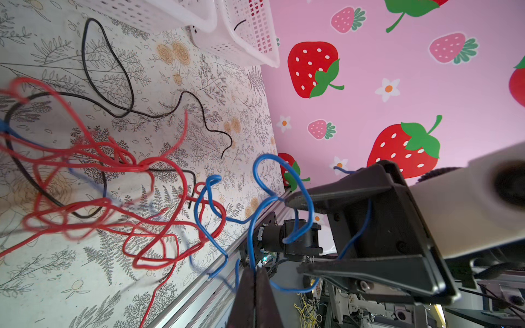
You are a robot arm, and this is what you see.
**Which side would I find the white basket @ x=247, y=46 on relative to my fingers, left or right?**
Going by the photo, left.

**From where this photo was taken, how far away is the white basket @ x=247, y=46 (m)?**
I'd say 0.343 m.

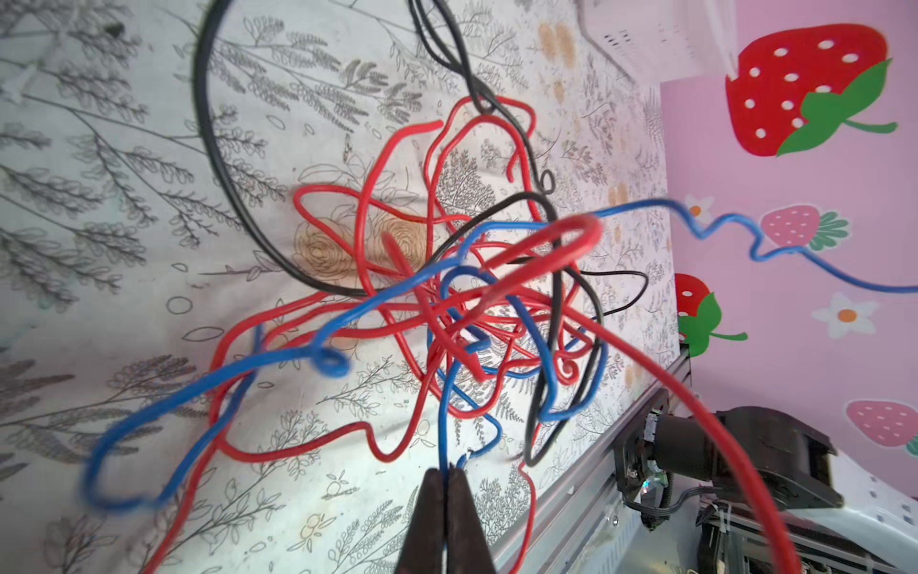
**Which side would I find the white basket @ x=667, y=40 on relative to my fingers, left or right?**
Going by the photo, right.

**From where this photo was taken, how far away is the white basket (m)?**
I'd say 0.329 m.

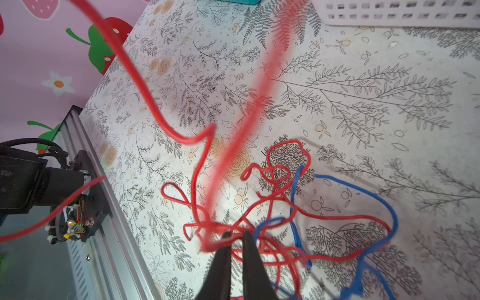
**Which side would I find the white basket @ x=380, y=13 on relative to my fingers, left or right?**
Going by the photo, right.

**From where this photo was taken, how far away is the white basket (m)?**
I'd say 0.152 m.

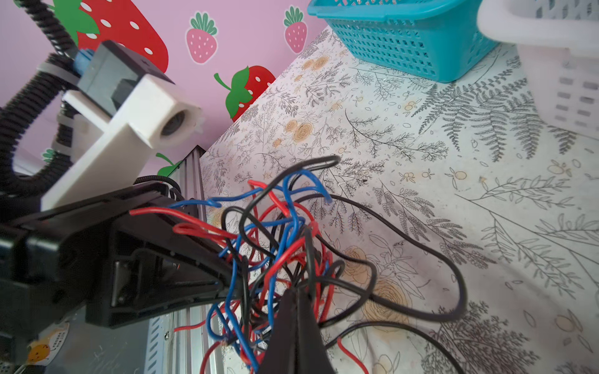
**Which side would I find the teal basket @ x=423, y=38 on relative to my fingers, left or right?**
Going by the photo, right.

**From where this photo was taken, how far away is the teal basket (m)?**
I'd say 0.199 m.

